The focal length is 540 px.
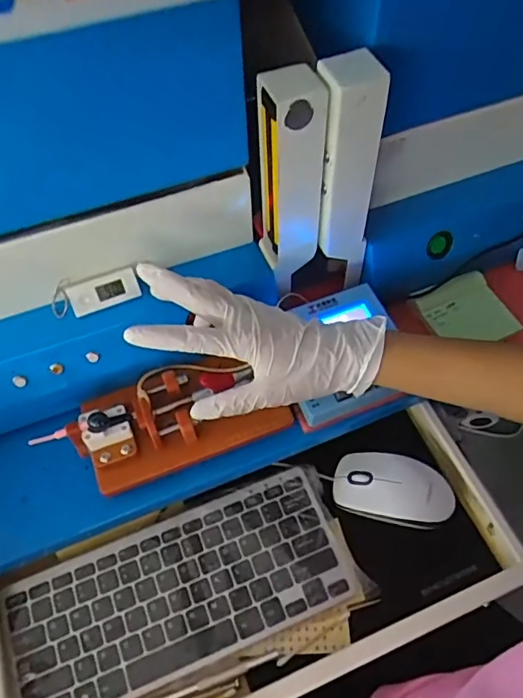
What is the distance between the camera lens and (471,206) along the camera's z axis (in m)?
0.496

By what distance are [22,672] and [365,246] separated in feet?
1.464

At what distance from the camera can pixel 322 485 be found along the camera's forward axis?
19.46 inches

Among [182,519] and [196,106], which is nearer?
[196,106]

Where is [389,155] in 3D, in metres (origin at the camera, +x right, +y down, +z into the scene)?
(0.106, -0.159, 0.441)

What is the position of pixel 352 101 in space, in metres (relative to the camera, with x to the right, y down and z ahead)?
(0.057, -0.155, 0.336)

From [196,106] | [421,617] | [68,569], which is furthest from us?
[68,569]

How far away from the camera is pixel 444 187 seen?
0.500 meters

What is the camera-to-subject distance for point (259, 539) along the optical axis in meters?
0.470

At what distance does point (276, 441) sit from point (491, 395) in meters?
0.176

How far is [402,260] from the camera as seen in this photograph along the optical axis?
0.484 meters

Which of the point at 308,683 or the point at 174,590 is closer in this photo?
the point at 308,683

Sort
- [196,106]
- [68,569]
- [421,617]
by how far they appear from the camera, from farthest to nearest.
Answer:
[68,569], [421,617], [196,106]

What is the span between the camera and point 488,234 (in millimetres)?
499

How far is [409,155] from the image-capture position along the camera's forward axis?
0.449 m

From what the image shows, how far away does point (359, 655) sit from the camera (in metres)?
0.401

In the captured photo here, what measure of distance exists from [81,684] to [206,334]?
295mm

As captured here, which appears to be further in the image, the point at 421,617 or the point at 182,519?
the point at 182,519

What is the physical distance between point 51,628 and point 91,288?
0.918ft

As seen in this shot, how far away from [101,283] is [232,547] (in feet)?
0.824

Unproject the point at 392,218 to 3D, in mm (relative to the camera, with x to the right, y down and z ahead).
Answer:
(118, -117, 482)

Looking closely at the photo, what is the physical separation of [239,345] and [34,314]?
180 millimetres

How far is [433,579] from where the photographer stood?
0.459 metres
